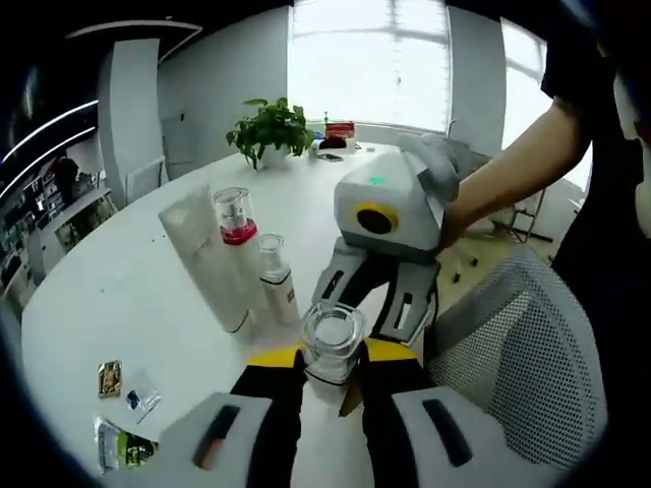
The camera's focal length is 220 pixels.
Prompt: If the image is read out row by row starting from the top, is the potted plant reached before the bottle located at (277, 273)?
Response: yes

Prompt: Compared with the potted plant, does the bottle located at (277, 273) have more room between it and the photo's bottom edge?
Response: no

Prompt: After exchanging the positions of the bottle located at (277, 273) and the potted plant, would the camera see the potted plant as the nearer of the two?
Response: yes

